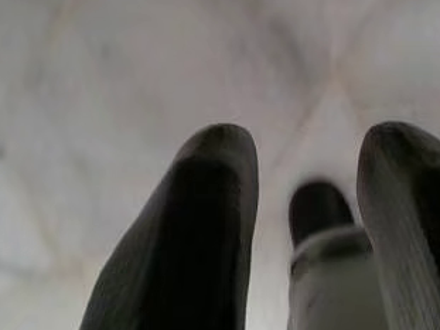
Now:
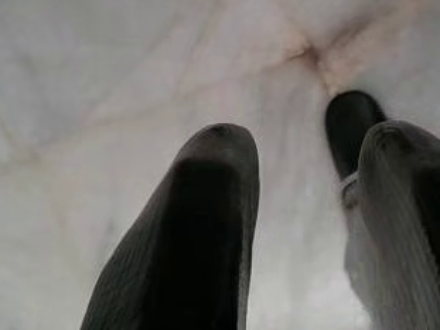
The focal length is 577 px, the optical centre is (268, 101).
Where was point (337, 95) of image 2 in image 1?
hidden
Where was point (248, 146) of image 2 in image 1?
on the gripper
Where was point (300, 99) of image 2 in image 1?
hidden
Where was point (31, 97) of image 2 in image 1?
[84, 203]
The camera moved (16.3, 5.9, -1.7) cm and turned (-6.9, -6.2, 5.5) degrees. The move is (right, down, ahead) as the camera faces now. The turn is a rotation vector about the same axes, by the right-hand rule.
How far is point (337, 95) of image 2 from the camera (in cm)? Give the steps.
Match in image 1: hidden, so can't triangulate
Depth by eye ≈ 64.6 cm
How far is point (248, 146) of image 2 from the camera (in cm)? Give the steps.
Match in image 1: it moves with the camera, so can't triangulate
Depth by eye ≈ 9.0 cm
